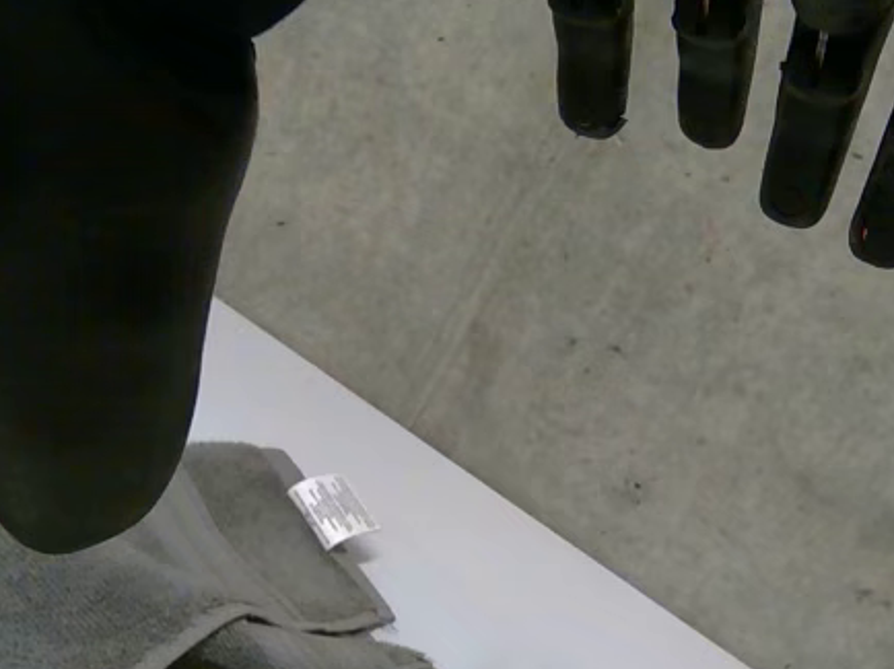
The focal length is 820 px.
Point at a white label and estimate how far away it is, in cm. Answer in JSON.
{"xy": [338, 515], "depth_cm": 48.1}
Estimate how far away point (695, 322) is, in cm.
66.8
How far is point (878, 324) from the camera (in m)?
0.62
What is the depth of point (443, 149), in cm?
71.8
